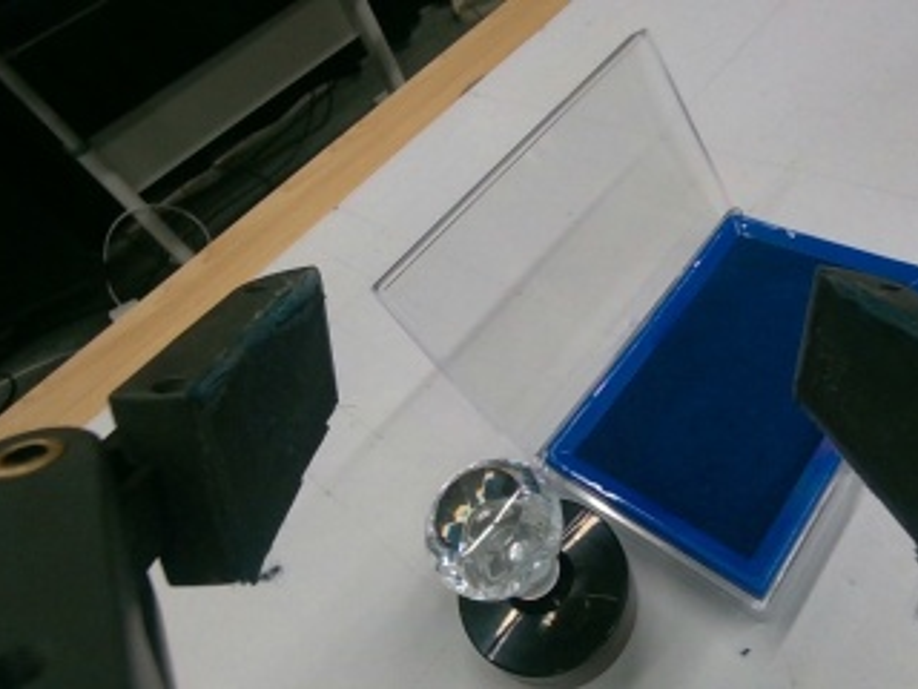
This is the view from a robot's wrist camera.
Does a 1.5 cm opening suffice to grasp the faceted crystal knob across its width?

No.

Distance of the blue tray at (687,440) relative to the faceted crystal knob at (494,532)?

~8.5 cm.

